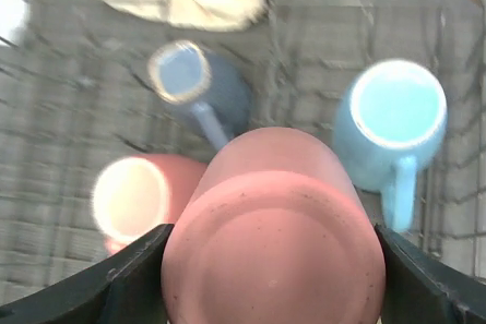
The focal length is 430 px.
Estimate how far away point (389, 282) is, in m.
0.12
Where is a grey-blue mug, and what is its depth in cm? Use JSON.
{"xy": [206, 95], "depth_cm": 31.1}
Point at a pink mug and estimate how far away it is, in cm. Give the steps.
Location: (275, 270)
Edges: (186, 210), (377, 318)
Apparent size = sqrt((377 - 186)^2 + (318 - 210)^2) = 219 px
Real size: about 5.8 cm
Depth = focal length * real size / apparent size = 430 * 5.8 / 219 = 11.4 cm
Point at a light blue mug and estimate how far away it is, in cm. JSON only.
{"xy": [391, 114], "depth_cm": 26.2}
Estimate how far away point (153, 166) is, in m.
0.28
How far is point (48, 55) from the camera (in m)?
0.44
